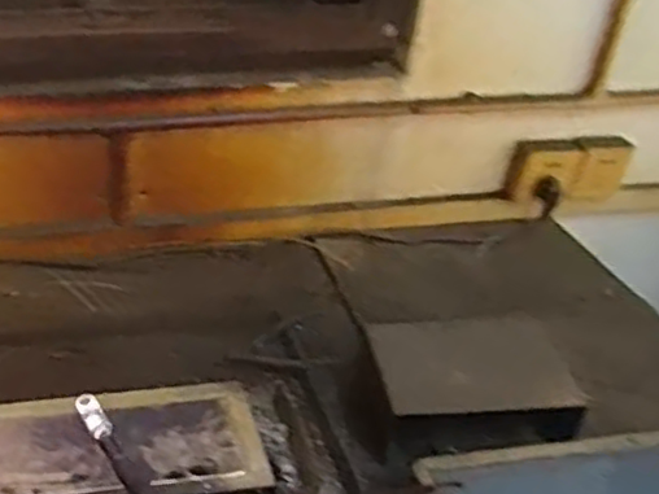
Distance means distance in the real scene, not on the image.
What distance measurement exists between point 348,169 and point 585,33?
0.384m

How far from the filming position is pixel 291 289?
44.87 inches

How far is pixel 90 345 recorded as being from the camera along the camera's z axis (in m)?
0.984

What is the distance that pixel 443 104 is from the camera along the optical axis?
1296mm

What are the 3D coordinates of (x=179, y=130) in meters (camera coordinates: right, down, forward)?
(-0.222, -0.172, 1.176)

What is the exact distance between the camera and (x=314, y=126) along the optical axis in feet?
4.095

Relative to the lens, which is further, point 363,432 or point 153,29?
point 153,29

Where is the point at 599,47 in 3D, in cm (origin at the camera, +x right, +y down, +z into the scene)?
(38.6, -29.0, 131.2)

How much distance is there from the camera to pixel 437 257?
4.467 feet

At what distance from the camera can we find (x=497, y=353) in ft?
3.204

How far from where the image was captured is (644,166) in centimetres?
148.2

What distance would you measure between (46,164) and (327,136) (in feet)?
1.403

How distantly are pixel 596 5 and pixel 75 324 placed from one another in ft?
2.838

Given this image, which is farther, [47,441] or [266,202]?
[266,202]

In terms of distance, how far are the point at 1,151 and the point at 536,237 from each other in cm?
84.9

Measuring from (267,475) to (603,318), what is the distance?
69.4 centimetres

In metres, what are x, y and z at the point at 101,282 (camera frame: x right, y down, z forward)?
(-0.326, 0.049, 1.114)

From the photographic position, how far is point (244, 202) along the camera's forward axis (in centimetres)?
125.6

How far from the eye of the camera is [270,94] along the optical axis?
1.192 metres

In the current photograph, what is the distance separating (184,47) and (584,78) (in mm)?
611

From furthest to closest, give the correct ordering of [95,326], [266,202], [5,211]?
1. [266,202]
2. [5,211]
3. [95,326]

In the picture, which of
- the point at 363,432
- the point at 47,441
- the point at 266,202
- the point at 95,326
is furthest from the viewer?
the point at 266,202
